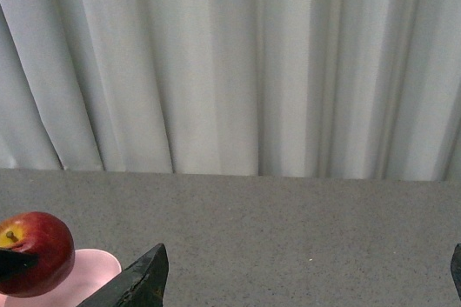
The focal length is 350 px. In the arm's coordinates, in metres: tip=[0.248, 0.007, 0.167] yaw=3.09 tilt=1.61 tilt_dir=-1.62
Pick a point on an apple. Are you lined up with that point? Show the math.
Apple: pixel (36, 250)
Spot straight below the gripper: below the image
Offset right in the image ≈ -0.214 m
Offset up in the image ≈ 0.150 m
Image right, in the arm's axes = (cos(yaw), sin(yaw)) = (cos(3.09), sin(3.09)) = (-0.999, 0.052)
Image up, in the arm's axes = (-sin(yaw), cos(yaw)) = (-0.052, -0.999)
Move = offset right · image right + offset up · image up = -0.214 · (-0.999, 0.052) + 0.150 · (-0.052, -0.999) = (0.206, -0.161) m
Goal = tip + move = (0.248, 0.007) + (0.206, -0.161) = (0.454, -0.154) m
Length of the move = √(0.206² + (-0.161)²) = 0.261 m
Lined up (within 0.02 m)? 0.261 ≥ 0.02, so no
